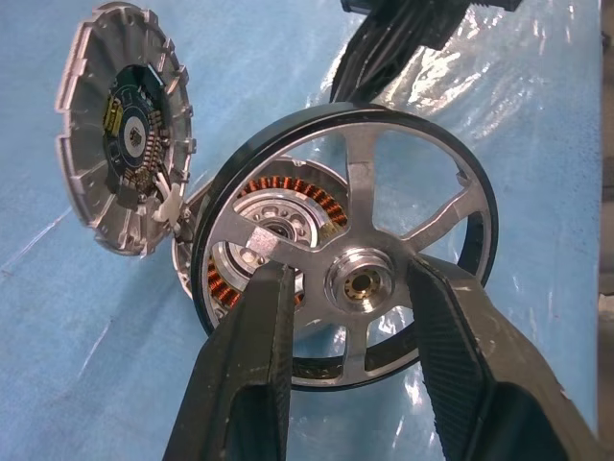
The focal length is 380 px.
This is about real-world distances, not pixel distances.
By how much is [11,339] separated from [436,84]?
31.1cm

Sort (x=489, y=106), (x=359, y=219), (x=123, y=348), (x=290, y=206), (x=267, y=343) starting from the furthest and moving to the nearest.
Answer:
(x=489, y=106), (x=123, y=348), (x=290, y=206), (x=359, y=219), (x=267, y=343)

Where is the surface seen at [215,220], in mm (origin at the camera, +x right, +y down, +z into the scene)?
(-22, -3, 89)

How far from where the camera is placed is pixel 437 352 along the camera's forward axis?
0.075 metres

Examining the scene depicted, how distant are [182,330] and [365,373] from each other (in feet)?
0.366

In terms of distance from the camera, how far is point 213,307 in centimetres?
11.0

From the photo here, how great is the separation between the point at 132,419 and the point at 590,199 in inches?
11.21

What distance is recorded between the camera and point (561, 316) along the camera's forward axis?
0.642 feet

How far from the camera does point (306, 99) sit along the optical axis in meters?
0.272

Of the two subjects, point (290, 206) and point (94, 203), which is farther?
point (290, 206)

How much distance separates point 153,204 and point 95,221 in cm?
3.9

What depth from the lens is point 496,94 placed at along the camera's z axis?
0.276m

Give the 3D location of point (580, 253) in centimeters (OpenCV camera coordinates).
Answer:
(15.7, 1.1, 21.4)

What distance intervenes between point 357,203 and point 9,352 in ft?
0.649

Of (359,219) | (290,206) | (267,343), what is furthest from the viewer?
(290,206)

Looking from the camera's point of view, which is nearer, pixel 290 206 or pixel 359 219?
pixel 359 219

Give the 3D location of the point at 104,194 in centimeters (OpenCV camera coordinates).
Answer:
(-6.2, -1.2, 11.3)

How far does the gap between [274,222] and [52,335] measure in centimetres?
13.8

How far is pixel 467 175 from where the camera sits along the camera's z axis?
0.096 m

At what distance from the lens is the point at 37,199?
9.05 inches

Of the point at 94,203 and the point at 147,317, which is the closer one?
the point at 94,203

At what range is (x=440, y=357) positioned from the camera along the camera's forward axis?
7.3 centimetres

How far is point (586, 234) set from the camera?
0.220m
